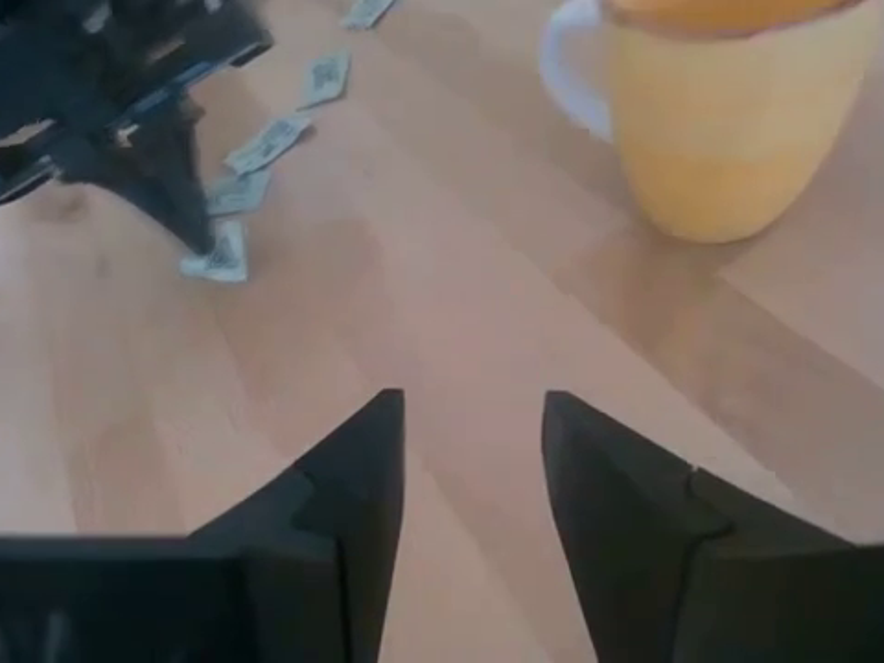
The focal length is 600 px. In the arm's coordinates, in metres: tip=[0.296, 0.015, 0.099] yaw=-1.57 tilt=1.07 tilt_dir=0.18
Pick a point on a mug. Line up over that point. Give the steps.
Mug: pixel (735, 74)
Where the gripper would land: (567, 597)
Gap right in the image ≈ 0.080 m
Gap up in the image ≈ 0.116 m
Image right, in the arm's axes = (cos(yaw), sin(yaw)) = (cos(-1.57), sin(-1.57)) = (0.001, -1.000)
Image up, in the arm's axes = (-sin(yaw), cos(yaw)) = (1.000, 0.001)
Move = gap right * image right + gap up * image up = 0.080 * (0.001, -1.000) + 0.116 * (1.000, 0.001) = (0.116, -0.080) m
Goal = tip + move = (0.296, 0.015) + (0.116, -0.080) = (0.412, -0.065) m
Distance to move = sqrt(0.116^2 + (-0.080)^2) = 0.141 m
Lined up before moving (within 0.02 m)? 0.141 >= 0.02, so no
